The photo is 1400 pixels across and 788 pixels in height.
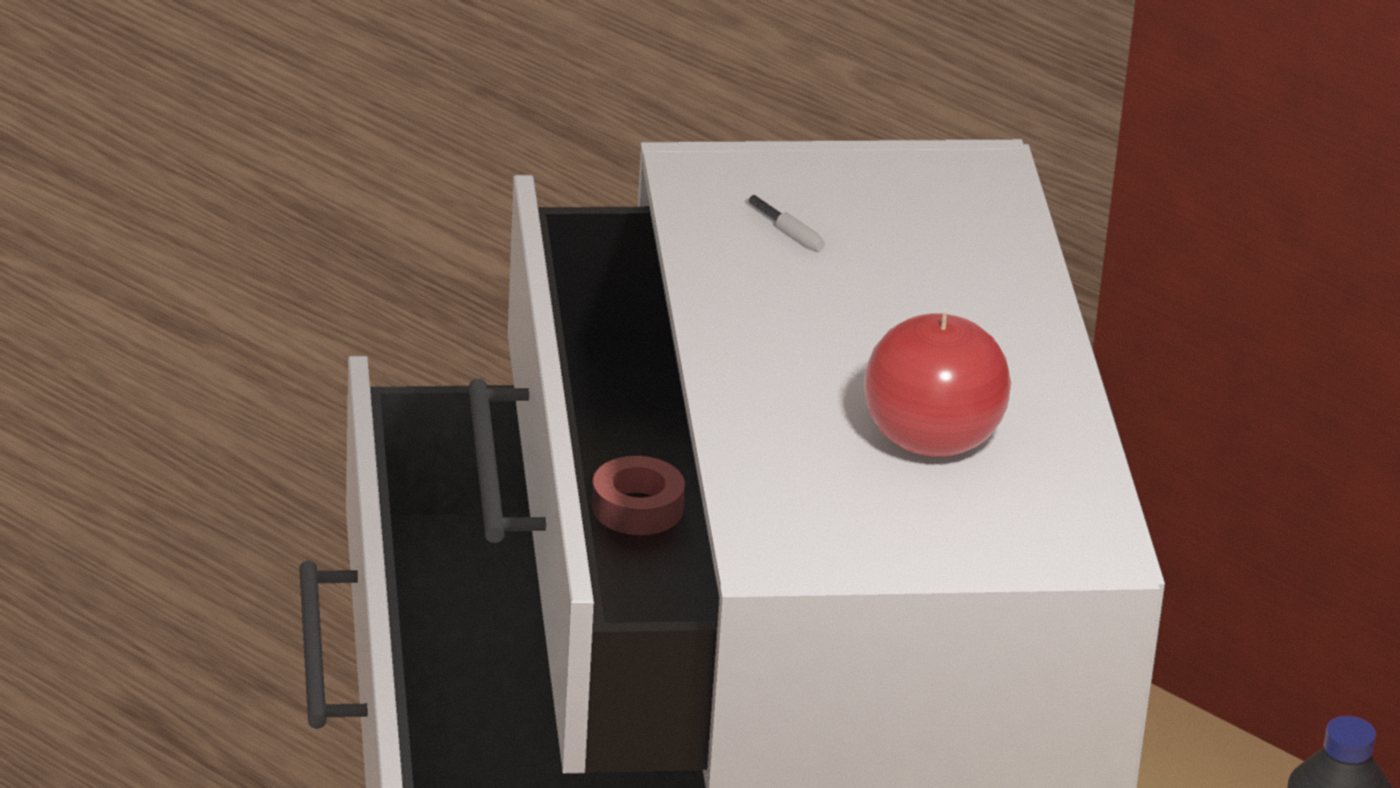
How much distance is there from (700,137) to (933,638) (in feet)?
8.772

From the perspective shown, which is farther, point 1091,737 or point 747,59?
point 747,59

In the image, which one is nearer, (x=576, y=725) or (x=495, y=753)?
(x=576, y=725)

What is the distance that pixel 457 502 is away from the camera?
3.025 meters

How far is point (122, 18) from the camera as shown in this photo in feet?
17.536

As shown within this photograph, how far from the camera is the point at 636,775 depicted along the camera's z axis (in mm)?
2819

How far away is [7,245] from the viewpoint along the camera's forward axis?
4938 millimetres

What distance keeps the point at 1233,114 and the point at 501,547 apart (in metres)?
0.705

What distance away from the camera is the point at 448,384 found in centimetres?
476.8

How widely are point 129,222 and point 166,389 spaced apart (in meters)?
0.319

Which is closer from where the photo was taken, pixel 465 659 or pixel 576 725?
pixel 576 725

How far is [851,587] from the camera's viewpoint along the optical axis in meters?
2.542

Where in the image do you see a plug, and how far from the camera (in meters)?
(790, 224), 2.829 meters

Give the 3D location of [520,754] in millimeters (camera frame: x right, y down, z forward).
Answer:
(-109, 218, 2829)

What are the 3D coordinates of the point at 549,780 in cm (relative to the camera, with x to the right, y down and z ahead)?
(-9.0, 23.2, 281.0)

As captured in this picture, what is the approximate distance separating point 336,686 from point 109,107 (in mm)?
1069

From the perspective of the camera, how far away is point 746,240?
9.280ft

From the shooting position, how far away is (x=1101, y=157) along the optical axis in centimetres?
520.9
